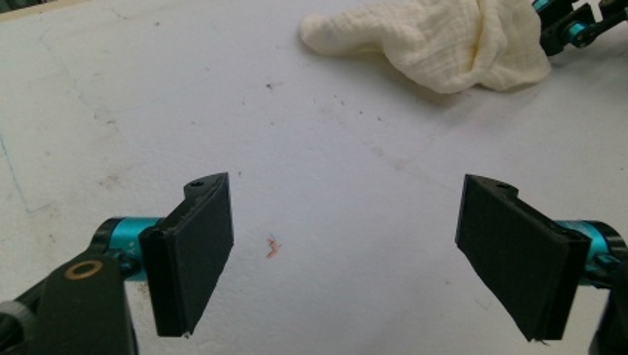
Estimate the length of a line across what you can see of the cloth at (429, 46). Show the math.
Actual span ≈ 18.8 cm
Opposite edges: (310, 46), (539, 46)
Span in pixels = 539 − 310 = 229 px
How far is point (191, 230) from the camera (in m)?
0.076
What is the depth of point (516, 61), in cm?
25.8
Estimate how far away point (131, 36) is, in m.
0.296
